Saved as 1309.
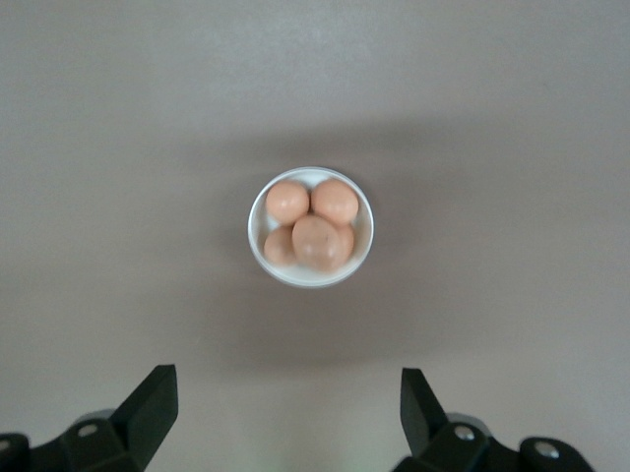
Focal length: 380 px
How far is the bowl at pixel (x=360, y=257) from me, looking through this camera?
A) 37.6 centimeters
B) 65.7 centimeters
A)
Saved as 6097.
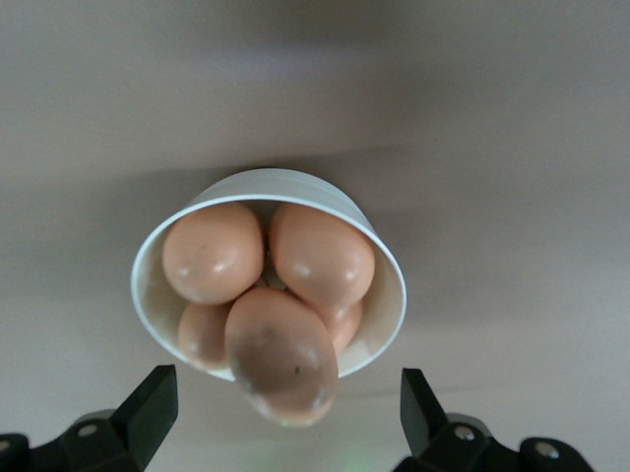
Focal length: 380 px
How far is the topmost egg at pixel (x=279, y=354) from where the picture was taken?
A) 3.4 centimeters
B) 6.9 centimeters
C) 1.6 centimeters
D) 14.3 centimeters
D)
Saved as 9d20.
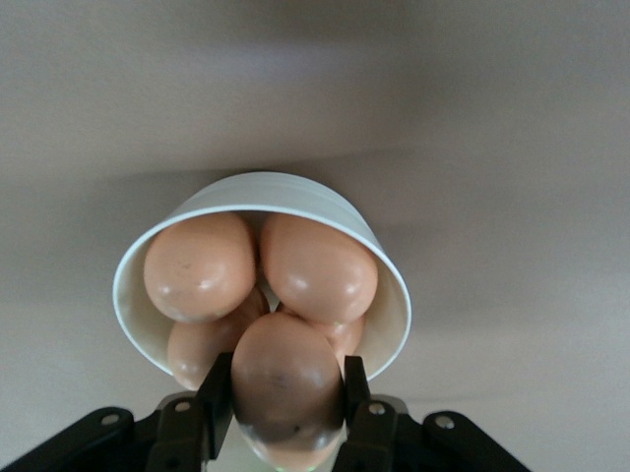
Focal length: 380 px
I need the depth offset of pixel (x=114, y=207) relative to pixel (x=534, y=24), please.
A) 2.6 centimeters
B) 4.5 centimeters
B)
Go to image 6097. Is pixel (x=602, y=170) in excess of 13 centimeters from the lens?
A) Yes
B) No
A)
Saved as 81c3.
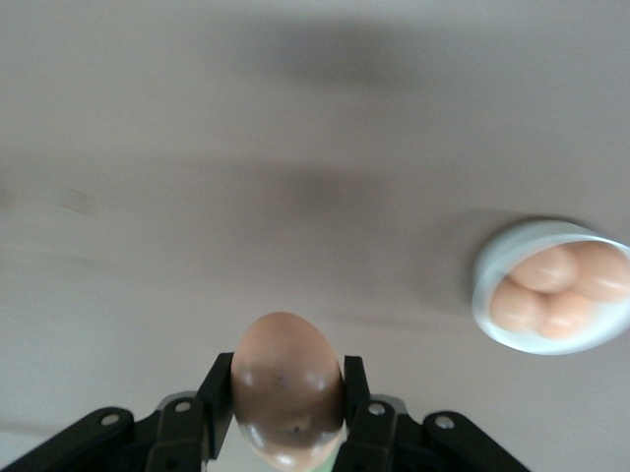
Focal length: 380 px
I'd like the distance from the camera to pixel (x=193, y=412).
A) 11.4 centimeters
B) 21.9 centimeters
A)
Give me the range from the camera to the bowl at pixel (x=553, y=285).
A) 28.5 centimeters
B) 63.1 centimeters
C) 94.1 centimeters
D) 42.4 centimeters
A)
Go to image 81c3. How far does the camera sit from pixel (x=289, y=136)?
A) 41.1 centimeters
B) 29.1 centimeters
B)
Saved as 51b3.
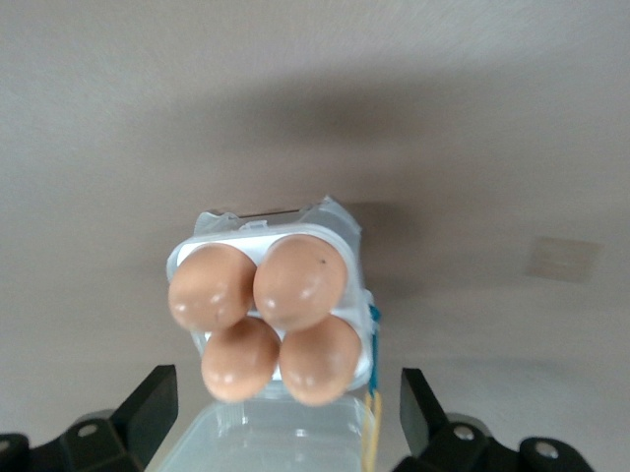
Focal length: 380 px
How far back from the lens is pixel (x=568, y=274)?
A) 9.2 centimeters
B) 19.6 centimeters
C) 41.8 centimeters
B)
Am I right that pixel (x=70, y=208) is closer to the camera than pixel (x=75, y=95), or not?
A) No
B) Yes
A)
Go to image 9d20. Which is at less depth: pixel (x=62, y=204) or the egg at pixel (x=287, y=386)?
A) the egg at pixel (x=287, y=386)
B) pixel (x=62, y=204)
A)
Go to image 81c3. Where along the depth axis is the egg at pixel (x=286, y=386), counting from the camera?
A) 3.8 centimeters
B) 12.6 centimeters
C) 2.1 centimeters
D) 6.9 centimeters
B)
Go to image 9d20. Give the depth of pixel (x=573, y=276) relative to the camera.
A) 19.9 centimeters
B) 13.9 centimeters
A)
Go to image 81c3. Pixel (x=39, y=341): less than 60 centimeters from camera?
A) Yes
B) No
A)
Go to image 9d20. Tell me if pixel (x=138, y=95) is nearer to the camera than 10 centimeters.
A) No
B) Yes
A)
